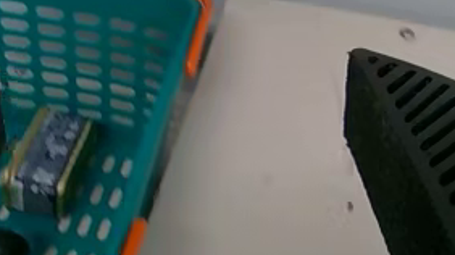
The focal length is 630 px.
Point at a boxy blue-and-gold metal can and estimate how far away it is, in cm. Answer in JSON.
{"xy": [50, 160], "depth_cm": 54.9}
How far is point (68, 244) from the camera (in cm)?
54.6
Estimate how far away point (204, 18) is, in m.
0.474
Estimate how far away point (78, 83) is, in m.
0.612
